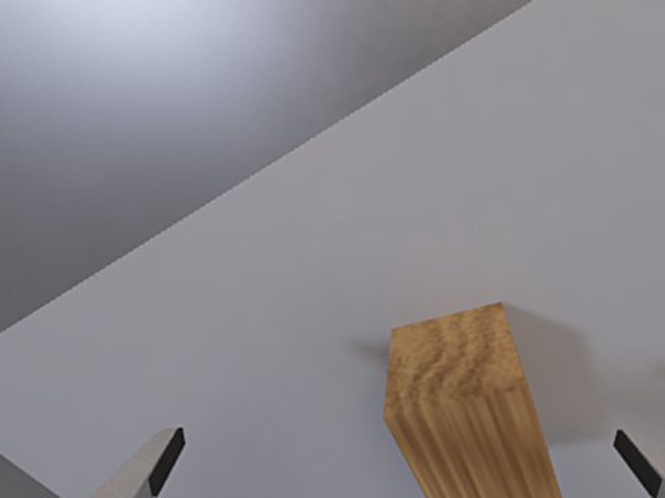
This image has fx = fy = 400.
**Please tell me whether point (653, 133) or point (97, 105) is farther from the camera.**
point (97, 105)

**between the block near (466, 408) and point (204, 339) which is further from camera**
point (204, 339)

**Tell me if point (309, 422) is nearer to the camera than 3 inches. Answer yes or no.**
No.

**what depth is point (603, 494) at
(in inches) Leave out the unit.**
6.0

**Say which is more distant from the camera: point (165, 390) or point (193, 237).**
point (165, 390)

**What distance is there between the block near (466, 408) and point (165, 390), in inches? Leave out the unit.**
4.9

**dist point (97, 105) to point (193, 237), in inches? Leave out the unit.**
1.7

